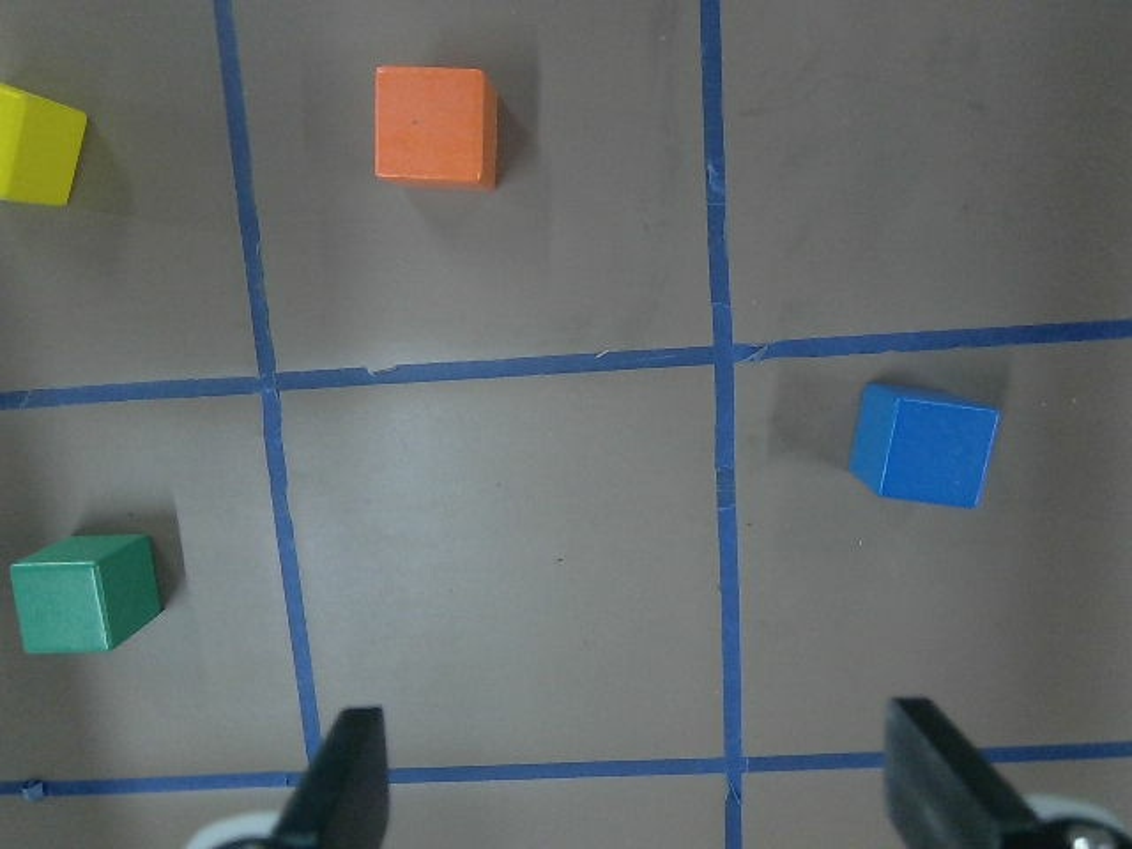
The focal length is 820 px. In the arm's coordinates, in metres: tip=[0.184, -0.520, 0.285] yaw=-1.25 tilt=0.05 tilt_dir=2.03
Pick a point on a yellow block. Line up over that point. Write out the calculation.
Yellow block: at (41, 131)
Where the gripper would land: (617, 467)
Error right in the image ≈ -0.274 m
Error up in the image ≈ 0.177 m
Image right, in the arm's axes = (cos(yaw), sin(yaw)) = (cos(-1.25), sin(-1.25)) = (0.315, -0.949)
Image up, in the arm's axes = (-sin(yaw), cos(yaw)) = (0.949, 0.315)
Move = error right × image right + error up × image up = -0.274 × (0.315, -0.949) + 0.177 × (0.949, 0.315) = (0.082, 0.316) m
Target = tip + move = (0.184, -0.520) + (0.082, 0.316) = (0.266, -0.204) m
Distance to move = √(0.082² + 0.316²) = 0.326 m
Already lined up (within 0.02 m)? 0.326 ≥ 0.02, so no
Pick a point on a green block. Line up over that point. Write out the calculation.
Green block: at (84, 591)
Where the gripper would land: (617, 467)
Error right in the image ≈ -0.273 m
Error up in the image ≈ -0.051 m
Image right, in the arm's axes = (cos(yaw), sin(yaw)) = (cos(-1.25), sin(-1.25)) = (0.315, -0.949)
Image up, in the arm's axes = (-sin(yaw), cos(yaw)) = (0.949, 0.315)
Move = error right × image right + error up × image up = -0.273 × (0.315, -0.949) + (-0.051) × (0.949, 0.315) = (-0.134, 0.243) m
Target = tip + move = (0.184, -0.520) + (-0.134, 0.243) = (0.050, -0.277) m
Distance to move = √((-0.134)² + 0.243²) = 0.277 m
Already lined up (within 0.02 m)? 0.277 ≥ 0.02, so no
